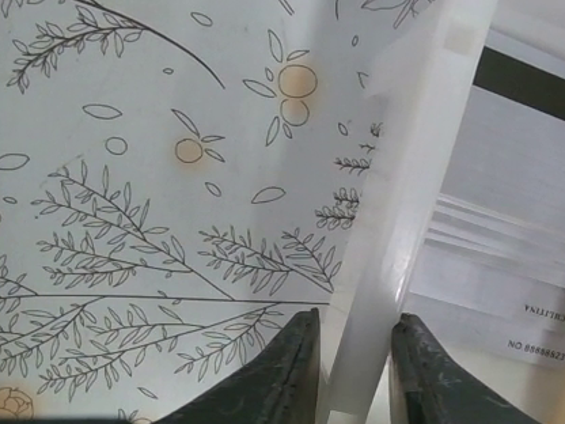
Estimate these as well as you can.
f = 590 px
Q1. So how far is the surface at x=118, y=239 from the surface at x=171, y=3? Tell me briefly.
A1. 3.0 inches or so.

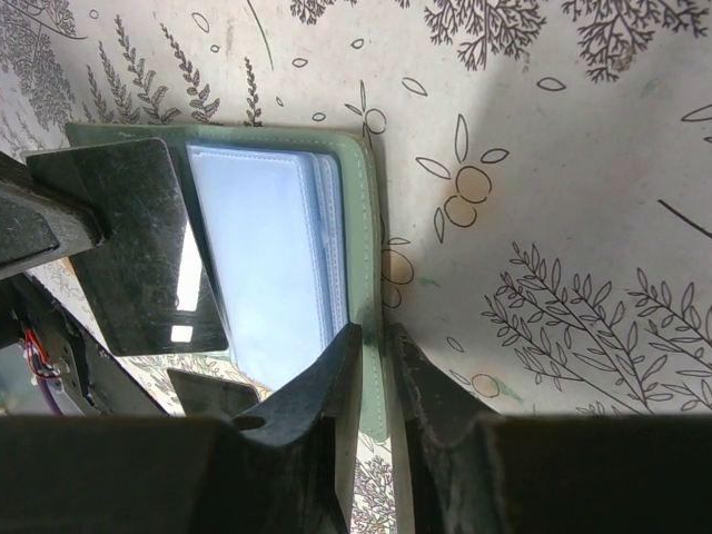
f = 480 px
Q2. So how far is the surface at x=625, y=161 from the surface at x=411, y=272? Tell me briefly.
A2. 2.5 inches or so.

